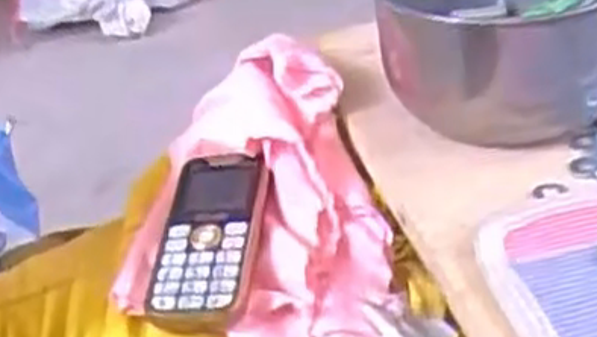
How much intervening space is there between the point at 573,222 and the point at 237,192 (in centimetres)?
20.3

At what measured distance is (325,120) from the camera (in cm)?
63.5

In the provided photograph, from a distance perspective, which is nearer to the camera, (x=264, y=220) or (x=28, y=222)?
(x=264, y=220)

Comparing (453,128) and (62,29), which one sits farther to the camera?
(62,29)

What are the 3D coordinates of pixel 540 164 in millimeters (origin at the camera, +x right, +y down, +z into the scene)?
(138, -2, 577)

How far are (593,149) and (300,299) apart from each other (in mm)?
188

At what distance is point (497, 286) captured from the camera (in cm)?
47.7

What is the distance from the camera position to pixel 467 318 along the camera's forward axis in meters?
0.479

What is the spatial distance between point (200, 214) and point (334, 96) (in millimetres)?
112

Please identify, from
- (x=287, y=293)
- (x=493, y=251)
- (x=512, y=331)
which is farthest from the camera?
(x=287, y=293)

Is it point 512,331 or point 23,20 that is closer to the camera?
point 512,331

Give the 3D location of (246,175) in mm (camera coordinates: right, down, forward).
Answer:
(-32, 4, 620)

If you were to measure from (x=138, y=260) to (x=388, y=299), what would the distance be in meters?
0.150

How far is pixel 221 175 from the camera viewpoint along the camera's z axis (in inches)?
24.59

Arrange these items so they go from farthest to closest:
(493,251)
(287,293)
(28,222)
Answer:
(28,222) > (287,293) > (493,251)

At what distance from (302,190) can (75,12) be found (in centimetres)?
126.2

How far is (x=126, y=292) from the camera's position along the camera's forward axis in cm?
57.9

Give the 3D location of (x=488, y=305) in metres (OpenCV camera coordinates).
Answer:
(0.088, 0.063, 0.469)

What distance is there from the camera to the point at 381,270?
1.969 feet

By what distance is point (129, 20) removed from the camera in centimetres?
175.5

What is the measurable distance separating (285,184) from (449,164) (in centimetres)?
9.8

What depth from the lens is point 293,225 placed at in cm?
59.8

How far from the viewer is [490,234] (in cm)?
51.0
